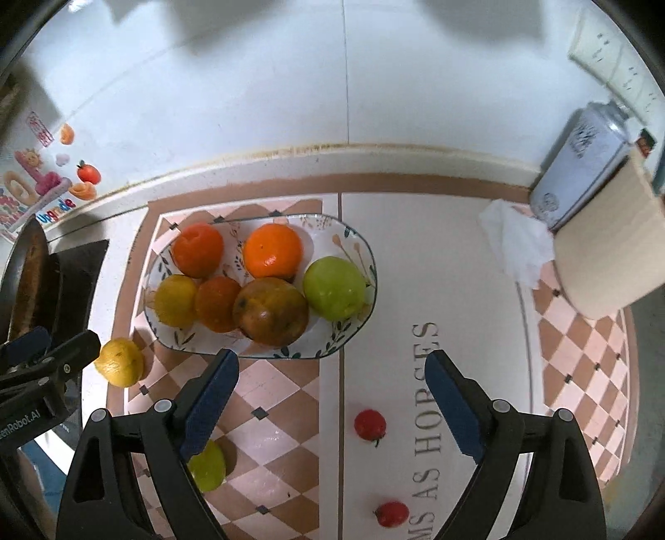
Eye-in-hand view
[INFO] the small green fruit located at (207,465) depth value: 17.5 centimetres
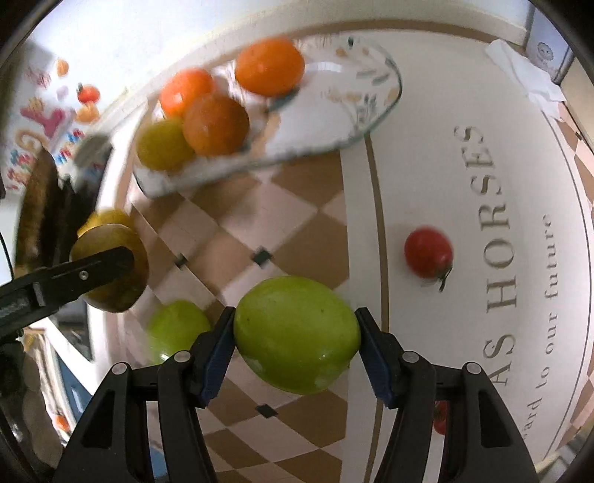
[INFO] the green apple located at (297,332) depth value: 8.0 centimetres
